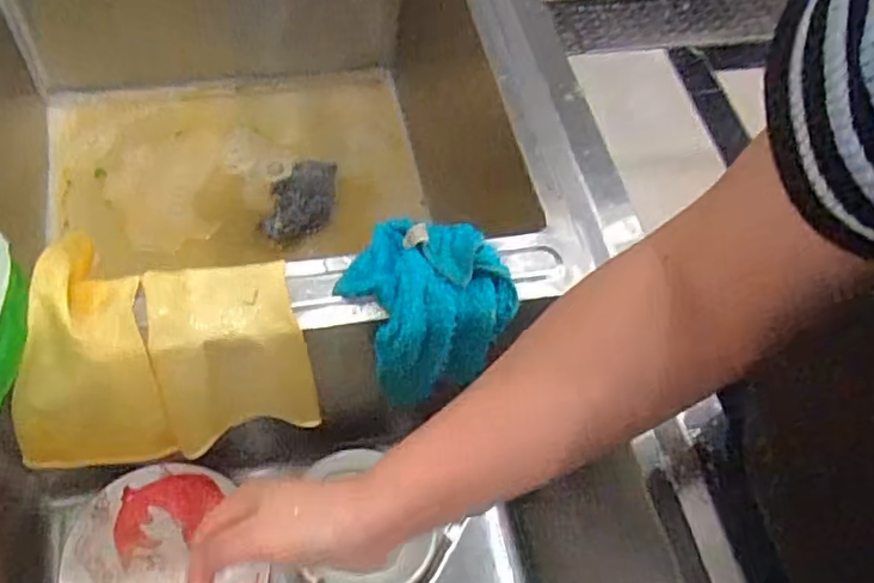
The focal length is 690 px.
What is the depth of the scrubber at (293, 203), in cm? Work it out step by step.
Edge pixels: (298, 162), (298, 243)
Actual span ≈ 10.4 cm
Span in the image = 243 − 162 = 81 px
Distance = focal length × actual span ÷ span in the image = 690 × 10.4 ÷ 81 = 88.6 cm
